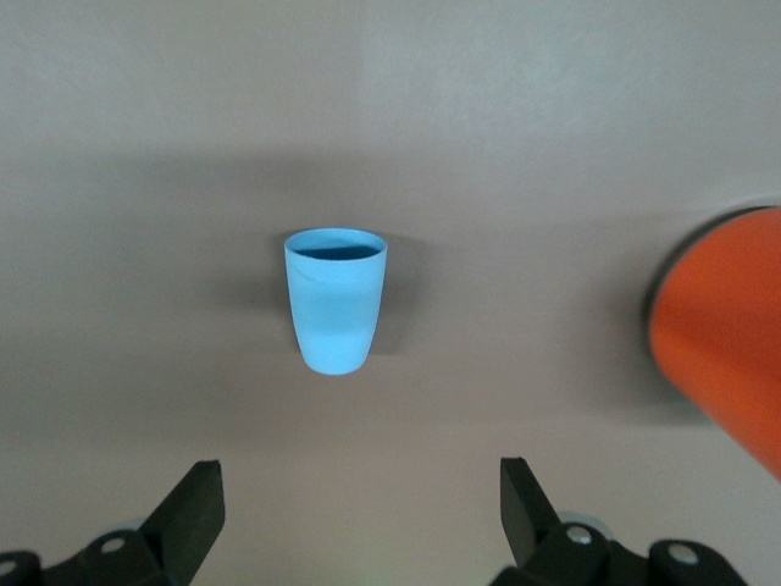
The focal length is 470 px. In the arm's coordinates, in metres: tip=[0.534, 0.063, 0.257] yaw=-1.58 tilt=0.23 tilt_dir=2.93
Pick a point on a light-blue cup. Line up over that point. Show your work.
Light-blue cup: pixel (334, 265)
Going straight down, the gripper lands at: (391, 266)
Offset right in the image ≈ -0.038 m
Offset up in the image ≈ 0.017 m
Image right, in the arm's axes = (cos(yaw), sin(yaw)) = (cos(-1.58), sin(-1.58)) = (-0.009, -1.000)
Image up, in the arm's axes = (-sin(yaw), cos(yaw)) = (1.000, -0.009)
Move = offset right * image right + offset up * image up = -0.038 * (-0.009, -1.000) + 0.017 * (1.000, -0.009) = (0.017, 0.038) m
Goal = tip + move = (0.534, 0.063) + (0.017, 0.038) = (0.551, 0.101) m
Distance to move = sqrt(0.017^2 + 0.038^2) = 0.042 m
Lined up before the move (within 0.02 m)? 0.042 >= 0.02, so no
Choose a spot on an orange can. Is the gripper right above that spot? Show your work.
Orange can: pixel (714, 314)
Going straight down, the gripper lands at: (391, 266)
Offset right in the image ≈ 0.231 m
Offset up in the image ≈ -0.015 m
Image right, in the arm's axes = (cos(yaw), sin(yaw)) = (cos(-1.58), sin(-1.58)) = (-0.009, -1.000)
Image up, in the arm's axes = (-sin(yaw), cos(yaw)) = (1.000, -0.009)
Move = offset right * image right + offset up * image up = 0.231 * (-0.009, -1.000) + (-0.015) * (1.000, -0.009) = (-0.017, -0.231) m
Goal = tip + move = (0.534, 0.063) + (-0.017, -0.231) = (0.517, -0.168) m
Distance to move = sqrt((-0.017)^2 + (-0.231)^2) = 0.232 m
Lined up (within 0.02 m)? 0.232 >= 0.02, so no
